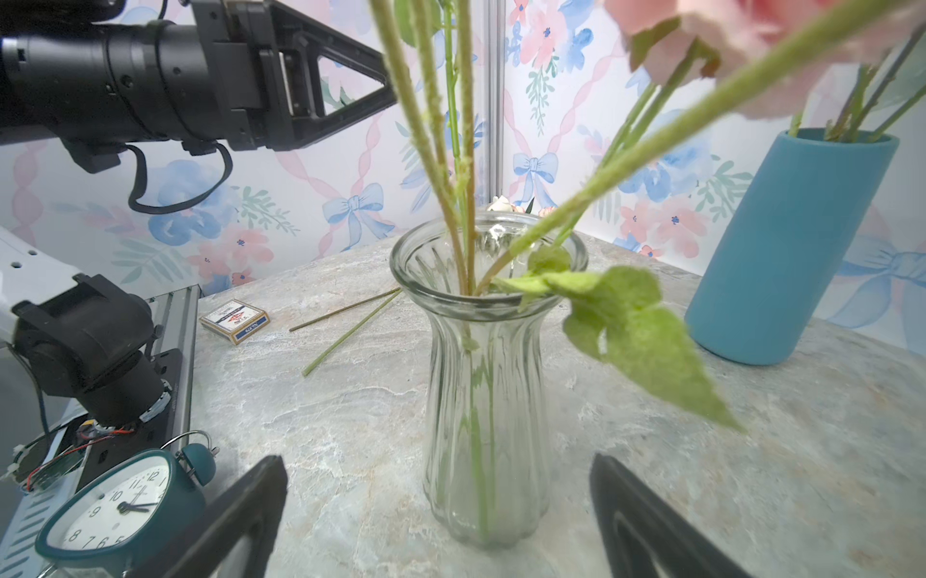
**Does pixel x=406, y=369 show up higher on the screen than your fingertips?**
yes

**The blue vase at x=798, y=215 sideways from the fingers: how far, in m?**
0.321 metres right

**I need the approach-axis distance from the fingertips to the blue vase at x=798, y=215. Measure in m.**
0.217 metres

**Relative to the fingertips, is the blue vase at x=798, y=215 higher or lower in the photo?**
higher

